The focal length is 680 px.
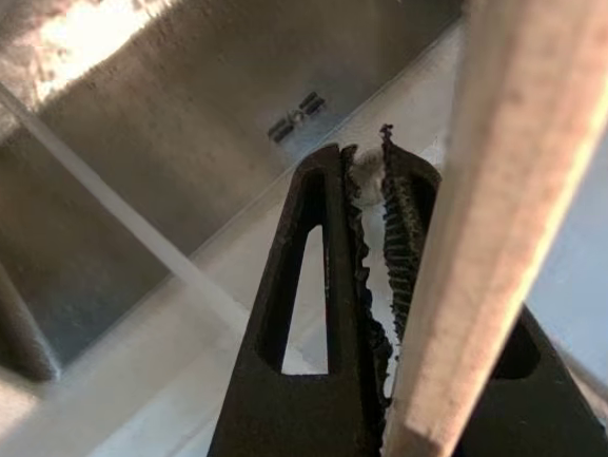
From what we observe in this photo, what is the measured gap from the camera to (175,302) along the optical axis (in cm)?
46.5

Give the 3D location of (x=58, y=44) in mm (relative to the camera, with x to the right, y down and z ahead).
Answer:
(-194, -144, 525)

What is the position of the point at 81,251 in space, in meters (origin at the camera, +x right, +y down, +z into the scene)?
(-0.161, 0.016, 0.489)

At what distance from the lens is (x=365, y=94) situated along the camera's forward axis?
50.4 centimetres

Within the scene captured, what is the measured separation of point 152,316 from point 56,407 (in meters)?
0.083

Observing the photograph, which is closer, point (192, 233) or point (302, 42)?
point (192, 233)

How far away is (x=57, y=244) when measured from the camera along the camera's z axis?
0.495 metres

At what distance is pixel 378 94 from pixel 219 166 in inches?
5.08

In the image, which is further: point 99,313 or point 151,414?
point 151,414

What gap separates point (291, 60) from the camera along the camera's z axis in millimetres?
527

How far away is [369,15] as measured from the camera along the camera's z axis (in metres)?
0.533

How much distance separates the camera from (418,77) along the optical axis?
0.501 meters

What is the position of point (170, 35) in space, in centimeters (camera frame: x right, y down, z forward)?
(-11.2, -16.0, 55.4)

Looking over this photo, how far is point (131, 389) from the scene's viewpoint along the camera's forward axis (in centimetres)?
49.6

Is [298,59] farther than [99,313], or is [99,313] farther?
[298,59]

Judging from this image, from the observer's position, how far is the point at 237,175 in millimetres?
494

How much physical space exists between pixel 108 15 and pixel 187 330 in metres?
0.259

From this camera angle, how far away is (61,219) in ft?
1.648

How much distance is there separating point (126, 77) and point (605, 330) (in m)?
0.414

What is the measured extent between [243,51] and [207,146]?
89 mm

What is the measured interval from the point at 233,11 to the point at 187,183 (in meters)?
0.160
